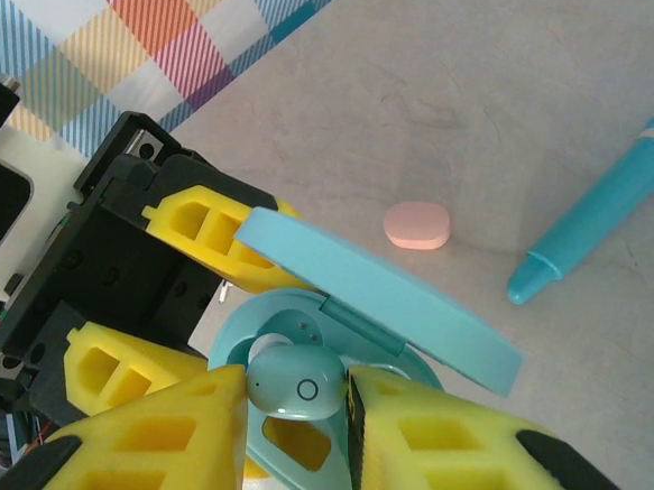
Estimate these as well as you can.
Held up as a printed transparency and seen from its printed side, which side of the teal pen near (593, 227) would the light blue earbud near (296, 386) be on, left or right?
Left.
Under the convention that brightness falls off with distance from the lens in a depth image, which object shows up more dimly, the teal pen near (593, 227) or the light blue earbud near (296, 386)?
The teal pen.
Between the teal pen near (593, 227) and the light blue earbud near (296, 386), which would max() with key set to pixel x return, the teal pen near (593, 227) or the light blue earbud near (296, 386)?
The teal pen.
